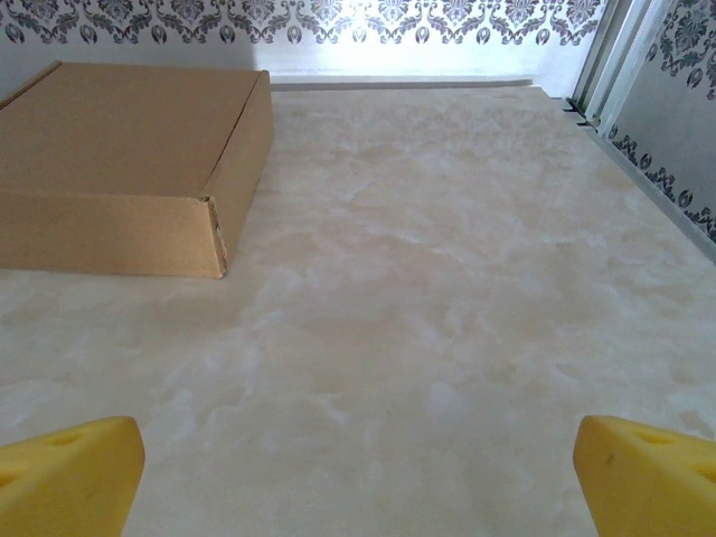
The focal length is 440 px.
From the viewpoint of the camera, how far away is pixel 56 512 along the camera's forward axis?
2.67 inches

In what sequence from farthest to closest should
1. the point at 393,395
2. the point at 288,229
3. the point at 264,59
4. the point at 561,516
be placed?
the point at 264,59
the point at 288,229
the point at 393,395
the point at 561,516

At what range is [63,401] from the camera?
0.19m

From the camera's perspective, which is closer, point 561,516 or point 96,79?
point 561,516

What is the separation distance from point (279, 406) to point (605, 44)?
453 mm

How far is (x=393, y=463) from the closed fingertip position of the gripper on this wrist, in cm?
9.1

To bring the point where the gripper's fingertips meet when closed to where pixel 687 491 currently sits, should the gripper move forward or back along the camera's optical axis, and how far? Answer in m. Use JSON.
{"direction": "back", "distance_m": 0.029}

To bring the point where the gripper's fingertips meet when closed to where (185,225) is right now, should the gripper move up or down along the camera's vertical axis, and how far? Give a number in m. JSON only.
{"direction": "up", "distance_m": 0.059}

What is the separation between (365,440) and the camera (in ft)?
0.59

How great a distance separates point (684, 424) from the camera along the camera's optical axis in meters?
0.19

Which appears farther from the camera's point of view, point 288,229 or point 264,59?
point 264,59

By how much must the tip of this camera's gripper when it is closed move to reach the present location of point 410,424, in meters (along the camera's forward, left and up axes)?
(0.092, -0.021, -0.028)

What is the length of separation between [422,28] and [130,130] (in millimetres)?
289

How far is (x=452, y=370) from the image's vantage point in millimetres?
205

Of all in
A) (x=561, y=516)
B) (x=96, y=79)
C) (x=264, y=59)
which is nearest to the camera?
(x=561, y=516)

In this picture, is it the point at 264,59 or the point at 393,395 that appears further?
the point at 264,59

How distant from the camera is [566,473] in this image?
17.3 centimetres

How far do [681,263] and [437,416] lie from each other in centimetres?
19.0

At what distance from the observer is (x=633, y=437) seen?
7.9 centimetres

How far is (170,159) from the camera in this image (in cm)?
22.7

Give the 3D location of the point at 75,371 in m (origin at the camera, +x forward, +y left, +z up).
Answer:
(0.196, 0.127, -0.044)

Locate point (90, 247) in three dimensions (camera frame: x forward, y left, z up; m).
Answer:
(0.227, 0.140, 0.013)

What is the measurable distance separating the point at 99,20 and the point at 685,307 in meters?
0.49

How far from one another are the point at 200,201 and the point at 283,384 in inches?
3.67

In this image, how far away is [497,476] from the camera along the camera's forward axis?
17.2cm

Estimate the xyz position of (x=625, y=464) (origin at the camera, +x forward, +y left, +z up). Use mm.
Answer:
(78, -48, -34)

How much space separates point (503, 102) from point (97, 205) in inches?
14.01
